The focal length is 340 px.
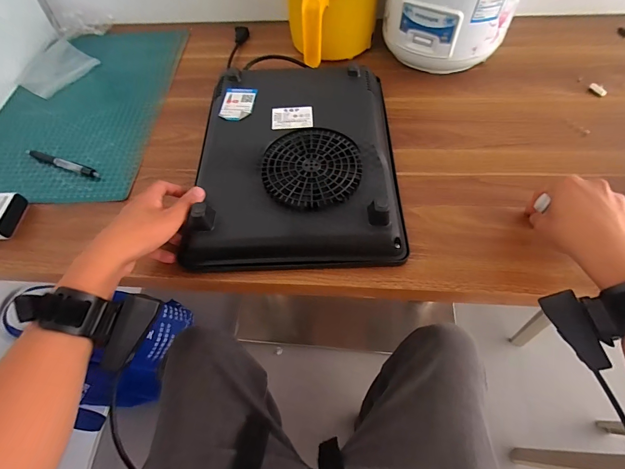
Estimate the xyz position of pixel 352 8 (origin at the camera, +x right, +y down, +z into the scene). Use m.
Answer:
(0.066, -0.374, 0.557)

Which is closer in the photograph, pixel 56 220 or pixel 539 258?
pixel 539 258

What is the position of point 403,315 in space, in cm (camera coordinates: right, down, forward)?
(31.4, 28.0, 116.6)

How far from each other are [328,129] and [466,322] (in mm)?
991

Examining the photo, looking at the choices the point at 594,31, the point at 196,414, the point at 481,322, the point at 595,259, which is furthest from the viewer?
the point at 481,322

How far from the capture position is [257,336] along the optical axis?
125.3cm

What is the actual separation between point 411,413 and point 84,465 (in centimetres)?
96.3

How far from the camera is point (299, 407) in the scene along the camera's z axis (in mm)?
1011

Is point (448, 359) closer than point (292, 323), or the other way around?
point (448, 359)

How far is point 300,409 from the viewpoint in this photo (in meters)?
1.010

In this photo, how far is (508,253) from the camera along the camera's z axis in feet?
1.347

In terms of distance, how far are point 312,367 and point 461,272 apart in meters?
0.779

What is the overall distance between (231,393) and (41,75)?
688 mm

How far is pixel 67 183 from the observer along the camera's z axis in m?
0.502

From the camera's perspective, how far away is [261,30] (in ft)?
2.288

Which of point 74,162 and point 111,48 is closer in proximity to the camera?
point 74,162

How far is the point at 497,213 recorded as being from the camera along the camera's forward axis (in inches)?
17.26

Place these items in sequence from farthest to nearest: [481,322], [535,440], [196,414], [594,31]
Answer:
1. [481,322]
2. [535,440]
3. [594,31]
4. [196,414]

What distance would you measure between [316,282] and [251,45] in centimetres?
54.1

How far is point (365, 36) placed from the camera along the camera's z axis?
614 millimetres

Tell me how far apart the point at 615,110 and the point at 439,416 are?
1.797ft

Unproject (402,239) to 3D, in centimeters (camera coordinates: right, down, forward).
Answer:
(10.6, 0.6, 39.7)

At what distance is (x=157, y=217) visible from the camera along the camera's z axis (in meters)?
0.358
